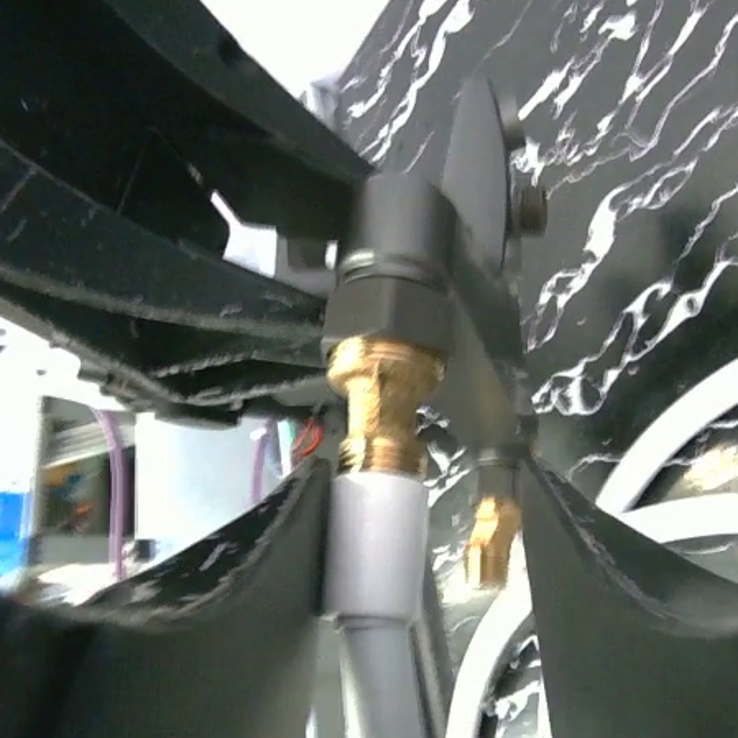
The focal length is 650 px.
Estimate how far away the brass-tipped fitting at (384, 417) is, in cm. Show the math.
Real span ≈ 2.7 cm
Edges: (383, 470), (386, 340)
Apparent span = √((386 − 383)² + (470 − 340)²) = 130 px
Depth = focal length × real span / apparent span = 650 × 2.7 / 130 = 13.5 cm
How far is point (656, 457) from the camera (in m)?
0.255
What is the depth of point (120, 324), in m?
0.156
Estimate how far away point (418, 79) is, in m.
0.457
